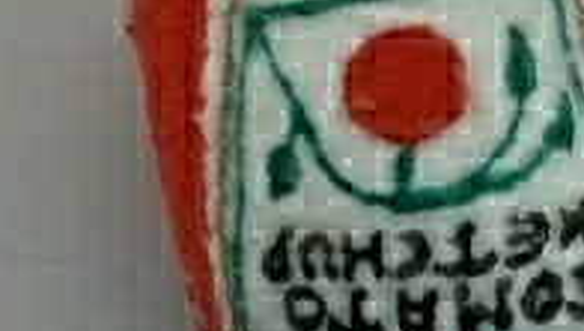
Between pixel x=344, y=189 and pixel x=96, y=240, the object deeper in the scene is pixel x=96, y=240.
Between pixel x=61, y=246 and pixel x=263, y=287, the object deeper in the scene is pixel x=61, y=246.
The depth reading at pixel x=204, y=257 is 127 mm.
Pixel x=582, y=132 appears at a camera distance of 124 mm.
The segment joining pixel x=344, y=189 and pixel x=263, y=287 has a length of 17 mm.
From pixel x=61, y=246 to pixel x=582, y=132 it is 95 mm.
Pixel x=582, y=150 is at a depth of 124 mm.
